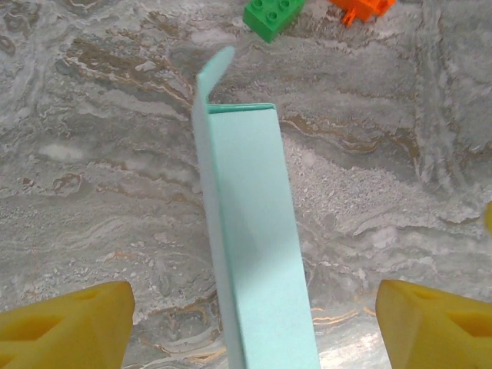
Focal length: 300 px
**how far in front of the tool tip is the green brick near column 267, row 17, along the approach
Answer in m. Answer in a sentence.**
The forward offset of the green brick near column 267, row 17 from the gripper's fingertips along the approach axis is 0.212 m.

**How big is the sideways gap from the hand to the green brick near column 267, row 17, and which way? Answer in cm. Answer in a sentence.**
Taken left-right from the claw, the green brick near column 267, row 17 is located 1.0 cm to the right.

